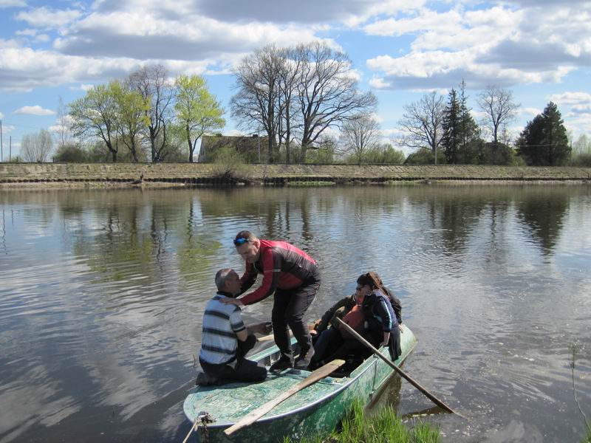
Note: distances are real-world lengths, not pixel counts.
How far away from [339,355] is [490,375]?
2150mm

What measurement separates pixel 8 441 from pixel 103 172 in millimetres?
52541

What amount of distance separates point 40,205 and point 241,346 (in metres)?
29.6

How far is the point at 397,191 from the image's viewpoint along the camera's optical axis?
47219mm

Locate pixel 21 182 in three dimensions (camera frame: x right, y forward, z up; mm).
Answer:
(-26004, 50031, 3675)

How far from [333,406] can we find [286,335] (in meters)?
1.29

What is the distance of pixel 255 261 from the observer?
19.5 ft

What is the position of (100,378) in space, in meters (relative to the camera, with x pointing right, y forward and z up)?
(-2.60, 7.04, -2.09)

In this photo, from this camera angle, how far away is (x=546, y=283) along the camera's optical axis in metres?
12.1

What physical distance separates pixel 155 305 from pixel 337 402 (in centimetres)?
590

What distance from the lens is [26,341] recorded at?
8359 mm

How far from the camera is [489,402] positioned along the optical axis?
638 cm

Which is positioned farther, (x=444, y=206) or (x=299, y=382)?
(x=444, y=206)

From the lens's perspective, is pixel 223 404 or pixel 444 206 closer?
pixel 223 404

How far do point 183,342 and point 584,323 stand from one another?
6892 mm

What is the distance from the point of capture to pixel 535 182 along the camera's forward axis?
2613 inches

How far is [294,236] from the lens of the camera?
1875cm

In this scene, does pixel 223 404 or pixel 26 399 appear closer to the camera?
pixel 223 404

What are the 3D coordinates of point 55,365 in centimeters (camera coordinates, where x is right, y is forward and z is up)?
(-337, 743, -203)

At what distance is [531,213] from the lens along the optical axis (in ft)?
90.2

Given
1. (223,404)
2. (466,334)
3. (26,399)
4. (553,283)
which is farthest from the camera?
(553,283)

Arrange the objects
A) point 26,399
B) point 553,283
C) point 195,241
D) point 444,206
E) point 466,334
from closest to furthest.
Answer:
point 26,399 < point 466,334 < point 553,283 < point 195,241 < point 444,206

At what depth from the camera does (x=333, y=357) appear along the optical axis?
671cm
